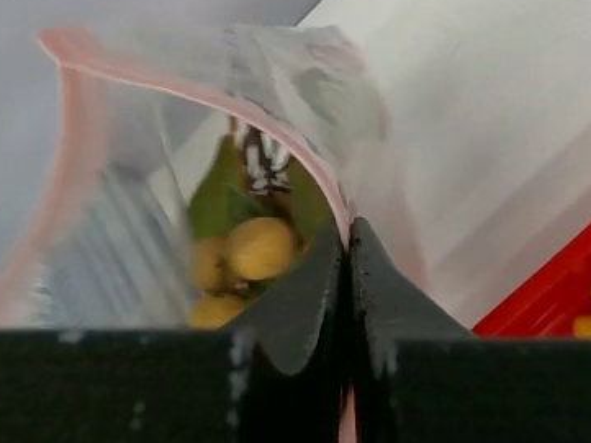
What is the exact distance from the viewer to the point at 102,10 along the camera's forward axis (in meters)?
0.565

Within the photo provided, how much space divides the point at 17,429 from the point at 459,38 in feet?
1.777

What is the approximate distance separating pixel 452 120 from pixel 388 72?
0.078m

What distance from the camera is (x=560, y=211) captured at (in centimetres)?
46.6

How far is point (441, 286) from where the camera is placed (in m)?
0.501

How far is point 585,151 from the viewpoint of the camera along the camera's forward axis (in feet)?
1.524

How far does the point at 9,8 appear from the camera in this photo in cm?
52.2

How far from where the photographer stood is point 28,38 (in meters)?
0.551

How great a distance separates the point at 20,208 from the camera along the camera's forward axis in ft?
2.306

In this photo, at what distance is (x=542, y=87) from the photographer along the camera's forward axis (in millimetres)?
488

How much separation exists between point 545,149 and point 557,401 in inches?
18.78

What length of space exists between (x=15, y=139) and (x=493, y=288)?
0.460 m

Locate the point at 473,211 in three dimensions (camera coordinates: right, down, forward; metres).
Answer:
(0.141, -0.010, 0.499)

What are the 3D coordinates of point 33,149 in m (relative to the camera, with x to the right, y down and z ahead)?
(-0.258, -0.074, 0.648)

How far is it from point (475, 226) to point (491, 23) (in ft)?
0.575

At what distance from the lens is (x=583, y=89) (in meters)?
0.472

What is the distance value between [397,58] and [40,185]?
396mm

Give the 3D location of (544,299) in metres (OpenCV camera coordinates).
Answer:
(0.157, 0.049, 0.400)
